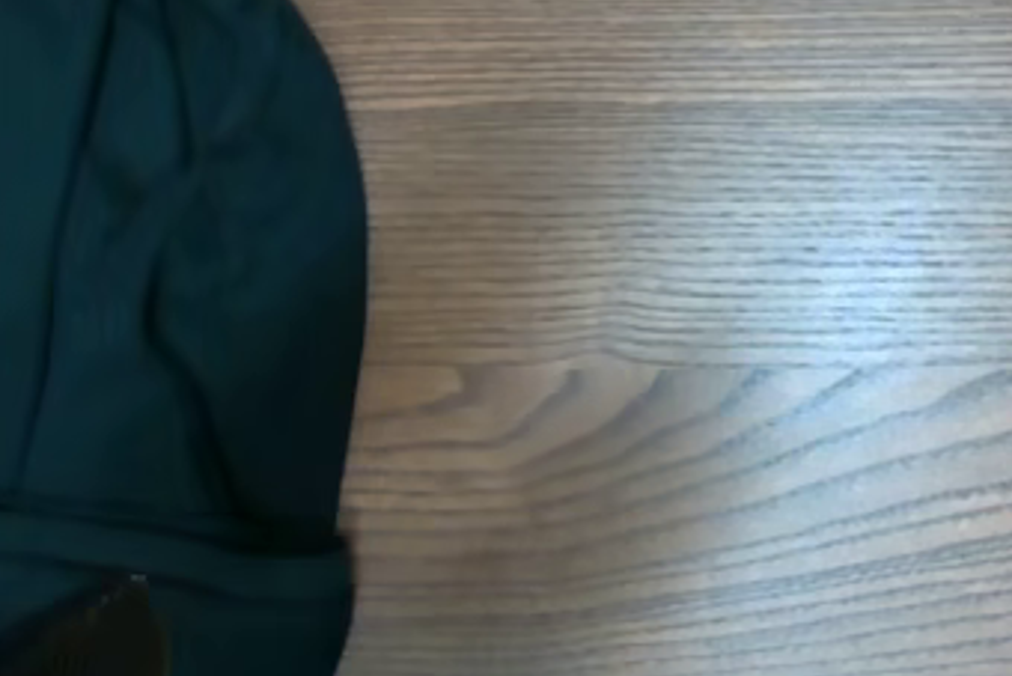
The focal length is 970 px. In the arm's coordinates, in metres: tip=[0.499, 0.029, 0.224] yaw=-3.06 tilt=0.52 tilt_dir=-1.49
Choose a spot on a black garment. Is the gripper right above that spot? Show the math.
Black garment: at (66, 221)
Spot straight below the gripper: (625, 435)
Error right in the image ≈ -0.171 m
Error up in the image ≈ 0.065 m
Image right, in the arm's axes = (cos(yaw), sin(yaw)) = (cos(-3.06), sin(-3.06)) = (-0.997, -0.082)
Image up, in the arm's axes = (-sin(yaw), cos(yaw)) = (0.082, -0.997)
Move = error right × image right + error up × image up = -0.171 × (-0.997, -0.082) + 0.065 × (0.082, -0.997) = (0.176, -0.051) m
Goal = tip + move = (0.499, 0.029) + (0.176, -0.051) = (0.675, -0.022) m
Distance to move = √(0.176² + (-0.051)²) = 0.183 m
Lined up (within 0.02 m)? 0.183 ≥ 0.02, so no
